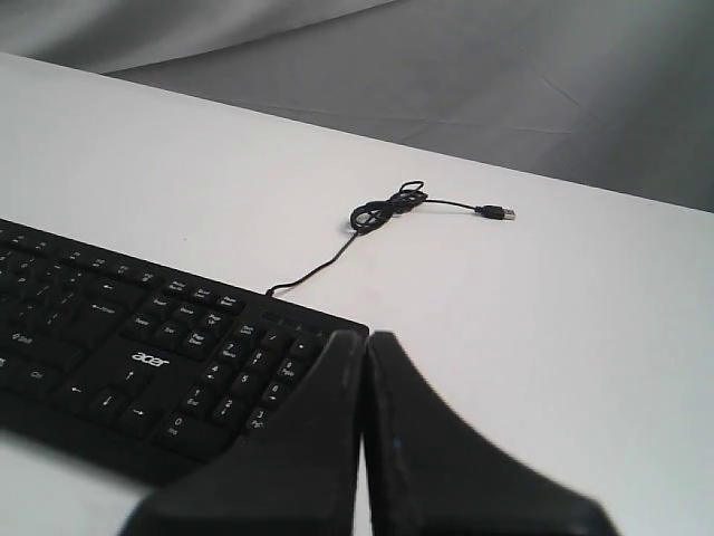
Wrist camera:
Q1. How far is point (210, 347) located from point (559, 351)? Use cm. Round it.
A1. 24 cm

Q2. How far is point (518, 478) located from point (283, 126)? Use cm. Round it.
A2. 63 cm

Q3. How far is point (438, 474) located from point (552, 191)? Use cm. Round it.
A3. 57 cm

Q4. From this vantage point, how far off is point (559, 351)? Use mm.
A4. 388 mm

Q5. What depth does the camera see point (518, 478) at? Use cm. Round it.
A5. 6 cm

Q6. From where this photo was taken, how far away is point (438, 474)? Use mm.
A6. 62 mm

